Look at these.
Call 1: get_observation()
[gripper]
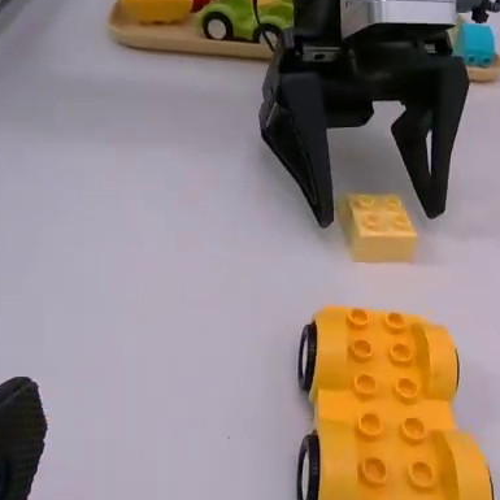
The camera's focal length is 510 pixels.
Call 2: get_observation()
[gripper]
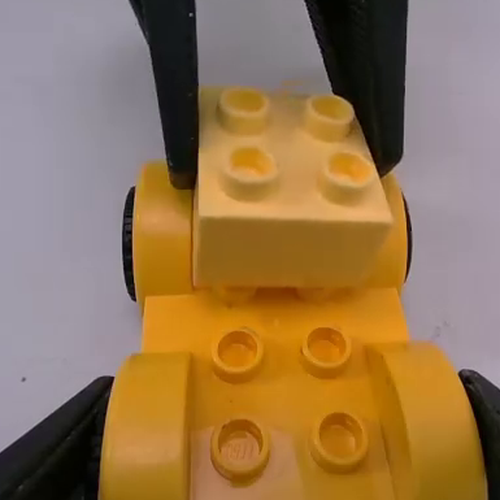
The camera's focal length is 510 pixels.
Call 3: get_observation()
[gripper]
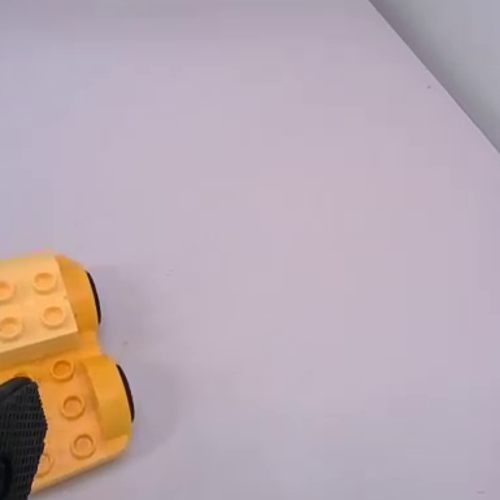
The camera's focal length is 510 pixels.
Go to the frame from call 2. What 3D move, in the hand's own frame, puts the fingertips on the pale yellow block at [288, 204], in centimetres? 0.0 cm right, 3.8 cm up and 0.7 cm forward from the fingertips.
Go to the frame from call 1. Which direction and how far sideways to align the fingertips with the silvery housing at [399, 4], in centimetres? It comes to 4.8 cm right.
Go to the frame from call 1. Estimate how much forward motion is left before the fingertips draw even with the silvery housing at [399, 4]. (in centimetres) 16.3 cm more.
